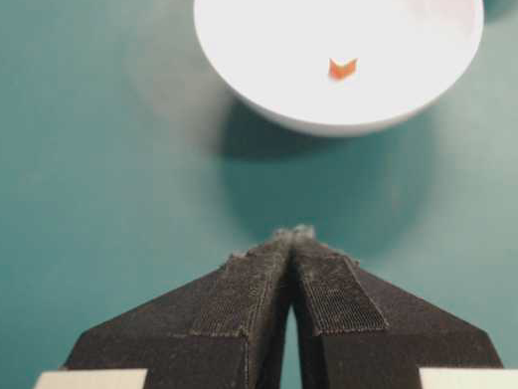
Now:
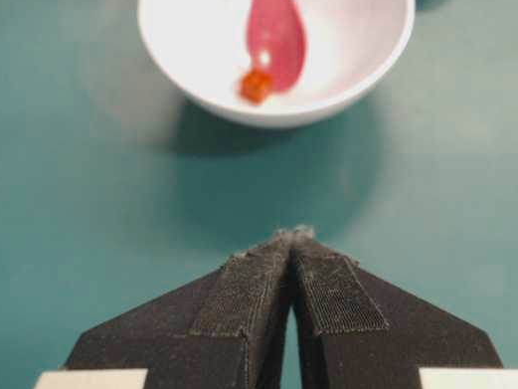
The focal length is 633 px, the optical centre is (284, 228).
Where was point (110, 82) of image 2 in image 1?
[161, 76]
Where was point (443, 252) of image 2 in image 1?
[496, 279]
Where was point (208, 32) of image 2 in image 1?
[265, 32]
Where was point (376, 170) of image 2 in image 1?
[429, 187]
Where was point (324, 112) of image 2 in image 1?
[382, 126]
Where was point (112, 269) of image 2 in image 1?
[150, 270]
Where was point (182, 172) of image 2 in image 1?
[228, 175]
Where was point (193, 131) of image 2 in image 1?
[242, 133]
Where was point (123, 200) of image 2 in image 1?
[166, 200]
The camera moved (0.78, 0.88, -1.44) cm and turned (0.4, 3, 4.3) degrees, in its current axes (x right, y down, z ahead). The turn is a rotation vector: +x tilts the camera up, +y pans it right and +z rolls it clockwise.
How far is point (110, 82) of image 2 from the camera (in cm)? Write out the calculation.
In image 1: (161, 76)
Lens distortion: small
Corrected for the turn = (161, 76) rotated by (-0.4, -3, -4.3) degrees = (115, 90)
Parallax in y = 90 − 82 = 8 px, too small to triangulate
Estimated depth ≈ 44.2 cm
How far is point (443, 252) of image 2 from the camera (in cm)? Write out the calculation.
In image 1: (496, 279)
Lens distortion: small
Corrected for the turn = (496, 279) rotated by (-0.4, -3, -4.3) degrees = (463, 268)
Parallax in x = 463 − 443 = 20 px
Pixels from centre = 463 − 284 = 179 px
Depth = (focal length × move right − pixels from centre × move ahead) ÷ parallax = (633 × 0.78 − 179 × (-1.44)) ÷ 20 = (493.74 − (-257.76)) ÷ 20 = 751.5 ÷ 20 = 37.6 cm
